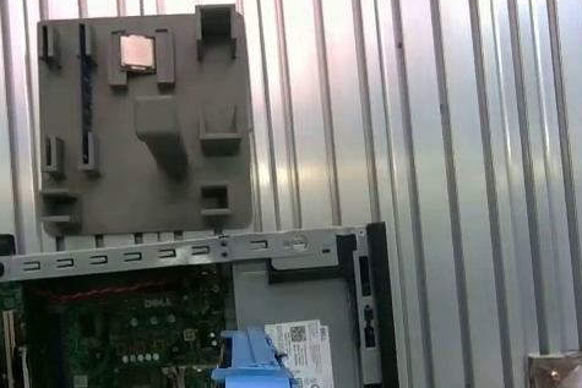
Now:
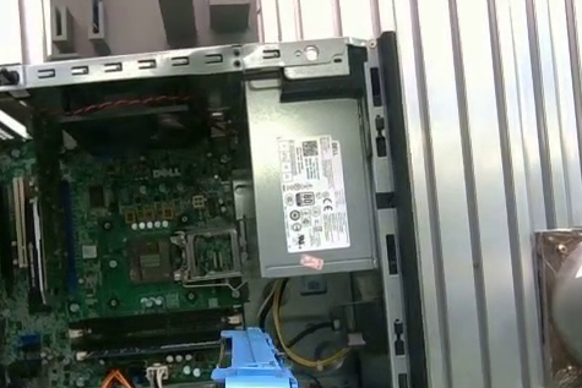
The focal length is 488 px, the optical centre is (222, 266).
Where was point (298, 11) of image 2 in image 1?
[290, 131]
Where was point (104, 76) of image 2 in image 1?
[90, 269]
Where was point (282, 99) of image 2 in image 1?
[270, 281]
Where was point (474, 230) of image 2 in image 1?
[467, 354]
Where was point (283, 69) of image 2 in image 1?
[270, 260]
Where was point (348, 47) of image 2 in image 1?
[337, 237]
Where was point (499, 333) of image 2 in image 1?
out of view
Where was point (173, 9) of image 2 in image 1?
[162, 151]
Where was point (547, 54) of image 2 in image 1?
[540, 175]
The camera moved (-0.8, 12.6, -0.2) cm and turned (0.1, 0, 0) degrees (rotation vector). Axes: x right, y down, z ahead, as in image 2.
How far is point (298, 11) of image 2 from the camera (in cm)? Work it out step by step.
Same point in image 1: (290, 131)
Lens distortion: small
With the camera's turn undone = (290, 131) rotated by (-0.1, 0, 0) degrees = (290, 132)
Disparity in y = 132 - 11 = 121 px
Pixels from centre = 132 - 266 = -134 px
Depth = (focal length * move down - pixels from centre * move ahead) / disparity = (488 * 12.6 - (-134) * (-0.2)) / 121 = (6148.8 - 26.8) / 121 = 6122 / 121 = 50.6 cm
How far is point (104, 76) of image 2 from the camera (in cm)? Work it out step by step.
Same point in image 1: (90, 269)
Lens distortion: small
With the camera's turn undone = (90, 269) rotated by (-0.1, 0, 0) degrees = (90, 270)
Disparity in y = 270 - 76 = 194 px
Pixels from centre = 270 - 266 = 4 px
Depth = (focal length * move down - pixels from centre * move ahead) / disparity = (488 * 12.6 - 4 * (-0.2)) / 194 = (6148.8 - (-0.8)) / 194 = 6149.6 / 194 = 31.7 cm
